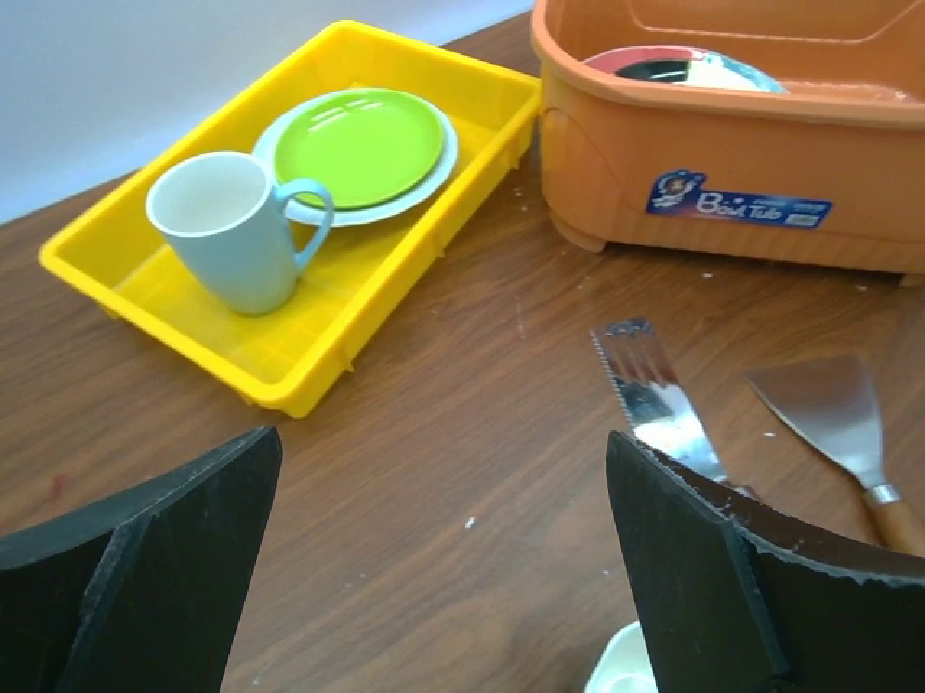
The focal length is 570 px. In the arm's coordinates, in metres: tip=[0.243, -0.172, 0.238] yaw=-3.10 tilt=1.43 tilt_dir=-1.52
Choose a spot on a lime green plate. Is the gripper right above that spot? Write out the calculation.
Lime green plate: pixel (367, 143)
Spot straight below the gripper: (478, 599)
Offset right in the image ≈ -0.091 m
Offset up in the image ≈ 0.365 m
Image right, in the arm's axes = (cos(yaw), sin(yaw)) = (cos(-3.10), sin(-3.10)) = (-0.999, -0.042)
Image up, in the arm's axes = (-sin(yaw), cos(yaw)) = (0.042, -0.999)
Move = offset right * image right + offset up * image up = -0.091 * (-0.999, -0.042) + 0.365 * (0.042, -0.999) = (0.106, -0.361) m
Target = tip + move = (0.243, -0.172) + (0.106, -0.361) = (0.349, -0.533) m
Distance to move = sqrt(0.106^2 + (-0.361)^2) = 0.376 m
Lined up (within 0.02 m)? 0.376 >= 0.02, so no
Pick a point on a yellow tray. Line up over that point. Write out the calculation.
Yellow tray: pixel (281, 357)
Spot straight below the gripper: (478, 599)
Offset right in the image ≈ -0.147 m
Offset up in the image ≈ 0.170 m
Image right, in the arm's axes = (cos(yaw), sin(yaw)) = (cos(-3.10), sin(-3.10)) = (-0.999, -0.042)
Image up, in the arm's axes = (-sin(yaw), cos(yaw)) = (0.042, -0.999)
Move = offset right * image right + offset up * image up = -0.147 * (-0.999, -0.042) + 0.170 * (0.042, -0.999) = (0.154, -0.164) m
Target = tip + move = (0.243, -0.172) + (0.154, -0.164) = (0.397, -0.336) m
Distance to move = sqrt(0.154^2 + (-0.164)^2) = 0.225 m
Lined up already (within 0.02 m)? 0.225 >= 0.02, so no
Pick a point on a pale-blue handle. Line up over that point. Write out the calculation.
Pale-blue handle: pixel (286, 191)
Spot straight below the gripper: (478, 599)
Offset right in the image ≈ -0.125 m
Offset up in the image ≈ 0.244 m
Image right, in the arm's axes = (cos(yaw), sin(yaw)) = (cos(-3.10), sin(-3.10)) = (-0.999, -0.042)
Image up, in the arm's axes = (-sin(yaw), cos(yaw)) = (0.042, -0.999)
Move = offset right * image right + offset up * image up = -0.125 * (-0.999, -0.042) + 0.244 * (0.042, -0.999) = (0.135, -0.239) m
Target = tip + move = (0.243, -0.172) + (0.135, -0.239) = (0.378, -0.411) m
Distance to move = sqrt(0.135^2 + (-0.239)^2) = 0.274 m
Lined up already (within 0.02 m)? 0.274 >= 0.02, so no
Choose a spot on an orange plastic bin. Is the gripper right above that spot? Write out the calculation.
Orange plastic bin: pixel (830, 150)
Spot straight below the gripper: (478, 599)
Offset right in the image ≈ 0.219 m
Offset up in the image ≈ 0.221 m
Image right, in the arm's axes = (cos(yaw), sin(yaw)) = (cos(-3.10), sin(-3.10)) = (-0.999, -0.042)
Image up, in the arm's axes = (-sin(yaw), cos(yaw)) = (0.042, -0.999)
Move = offset right * image right + offset up * image up = 0.219 * (-0.999, -0.042) + 0.221 * (0.042, -0.999) = (-0.209, -0.230) m
Target = tip + move = (0.243, -0.172) + (-0.209, -0.230) = (0.034, -0.402) m
Distance to move = sqrt((-0.209)^2 + (-0.230)^2) = 0.311 m
Lined up (within 0.02 m)? 0.311 >= 0.02, so no
